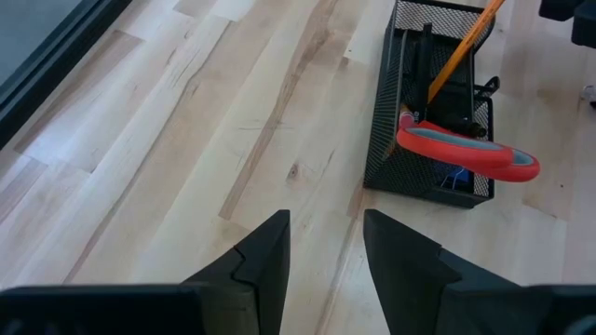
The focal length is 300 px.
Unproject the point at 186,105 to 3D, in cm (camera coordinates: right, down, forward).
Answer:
(-12.2, -6.9, 32.3)

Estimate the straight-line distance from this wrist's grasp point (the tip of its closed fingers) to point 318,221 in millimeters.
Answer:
173

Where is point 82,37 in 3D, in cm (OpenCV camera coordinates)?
(-24.7, -15.0, 33.7)

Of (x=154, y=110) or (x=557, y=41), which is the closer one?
(x=154, y=110)

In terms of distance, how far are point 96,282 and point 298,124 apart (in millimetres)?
234

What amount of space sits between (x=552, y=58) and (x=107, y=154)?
512 mm

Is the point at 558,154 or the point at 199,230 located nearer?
the point at 199,230

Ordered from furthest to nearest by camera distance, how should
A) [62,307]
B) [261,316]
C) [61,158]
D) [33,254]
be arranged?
1. [61,158]
2. [33,254]
3. [261,316]
4. [62,307]

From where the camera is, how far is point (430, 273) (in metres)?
0.062

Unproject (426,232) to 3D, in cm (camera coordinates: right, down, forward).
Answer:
(11.7, 5.8, 27.9)

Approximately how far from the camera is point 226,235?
0.274m

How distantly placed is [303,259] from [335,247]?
0.031 m

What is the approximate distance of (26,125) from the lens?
1.017 ft

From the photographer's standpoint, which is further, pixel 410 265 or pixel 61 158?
pixel 61 158

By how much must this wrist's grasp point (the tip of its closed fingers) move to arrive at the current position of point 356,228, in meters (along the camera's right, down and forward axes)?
(0.041, 0.035, 0.169)

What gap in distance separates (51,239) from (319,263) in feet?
0.797

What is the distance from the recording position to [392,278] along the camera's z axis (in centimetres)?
8.0

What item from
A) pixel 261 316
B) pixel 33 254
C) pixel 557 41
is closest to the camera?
pixel 261 316

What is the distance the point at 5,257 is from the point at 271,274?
322 millimetres

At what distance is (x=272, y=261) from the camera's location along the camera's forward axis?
0.071 m

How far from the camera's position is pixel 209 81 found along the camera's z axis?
1.100 feet

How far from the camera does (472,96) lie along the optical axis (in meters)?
0.278

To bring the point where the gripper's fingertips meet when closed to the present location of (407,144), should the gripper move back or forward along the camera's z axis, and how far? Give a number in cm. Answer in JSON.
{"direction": "forward", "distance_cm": 8.0}

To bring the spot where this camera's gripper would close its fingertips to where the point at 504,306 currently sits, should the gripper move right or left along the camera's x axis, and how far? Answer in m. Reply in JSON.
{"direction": "right", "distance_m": 0.019}

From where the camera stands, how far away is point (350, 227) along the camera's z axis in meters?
0.279

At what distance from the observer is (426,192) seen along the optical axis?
0.890 feet

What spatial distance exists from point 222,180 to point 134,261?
0.103 m
